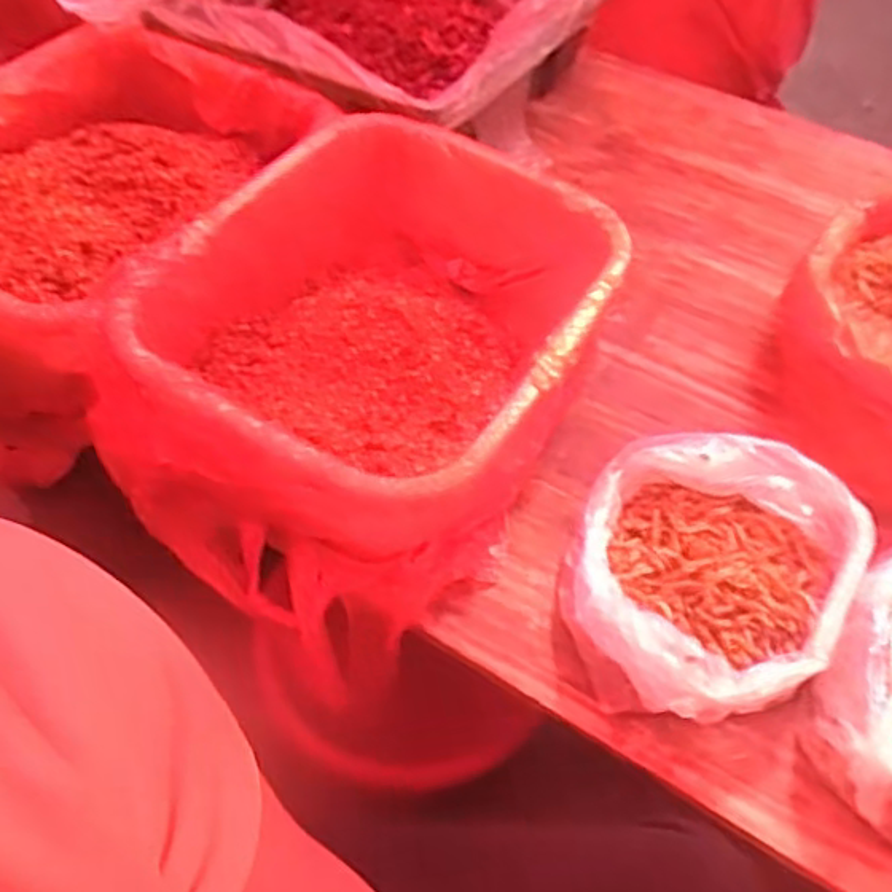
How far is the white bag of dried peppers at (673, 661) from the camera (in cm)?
68.3
